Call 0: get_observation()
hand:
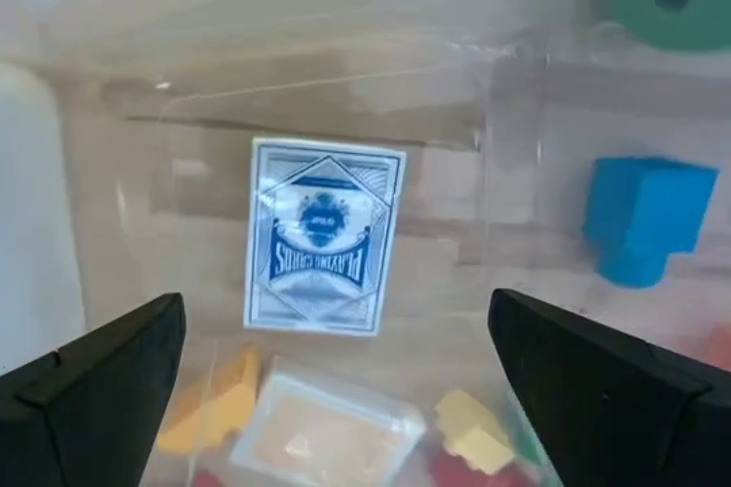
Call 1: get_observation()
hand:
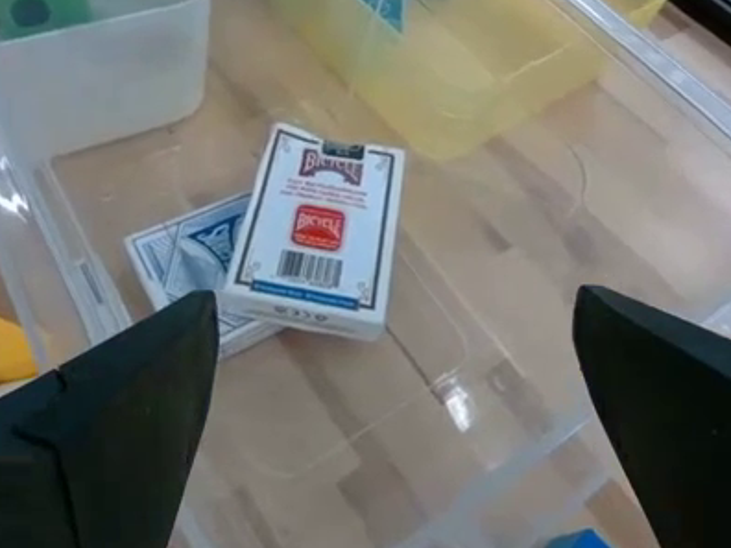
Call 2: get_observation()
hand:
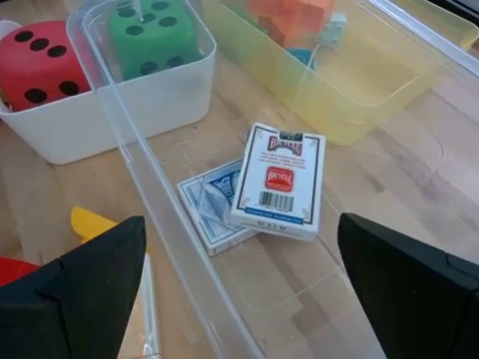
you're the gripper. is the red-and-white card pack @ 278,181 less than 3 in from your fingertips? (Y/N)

N.

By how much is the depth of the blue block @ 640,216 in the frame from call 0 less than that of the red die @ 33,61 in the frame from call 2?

3.5 in.

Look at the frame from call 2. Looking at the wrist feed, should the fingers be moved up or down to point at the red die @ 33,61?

Up.

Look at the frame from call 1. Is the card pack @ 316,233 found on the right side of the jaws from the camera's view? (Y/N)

N.

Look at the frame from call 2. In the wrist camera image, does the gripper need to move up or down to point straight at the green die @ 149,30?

Up.

